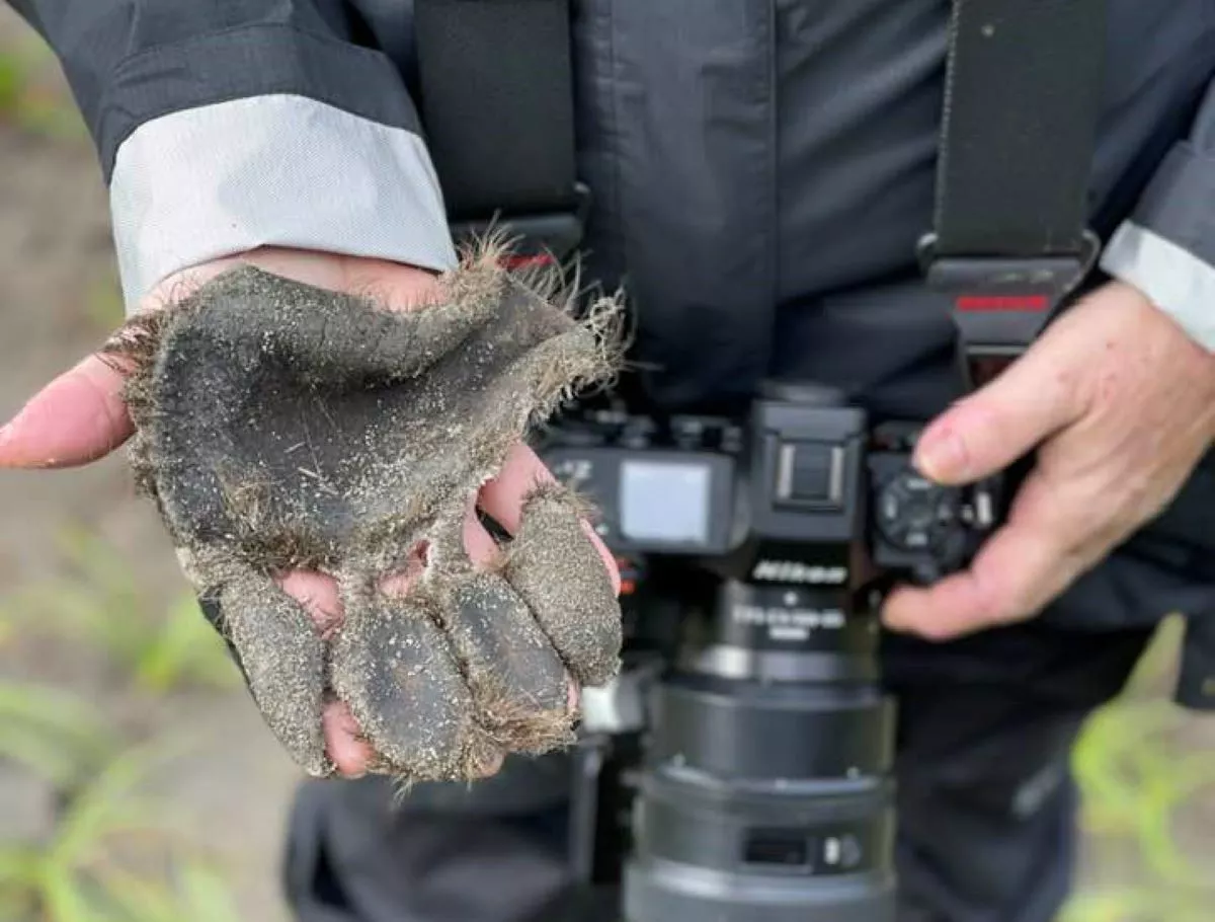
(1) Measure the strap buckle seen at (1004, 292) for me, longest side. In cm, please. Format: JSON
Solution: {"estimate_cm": 4.8}
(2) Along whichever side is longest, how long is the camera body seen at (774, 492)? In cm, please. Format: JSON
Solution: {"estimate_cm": 14.1}
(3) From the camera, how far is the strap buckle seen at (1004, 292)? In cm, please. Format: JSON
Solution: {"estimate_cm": 78.6}
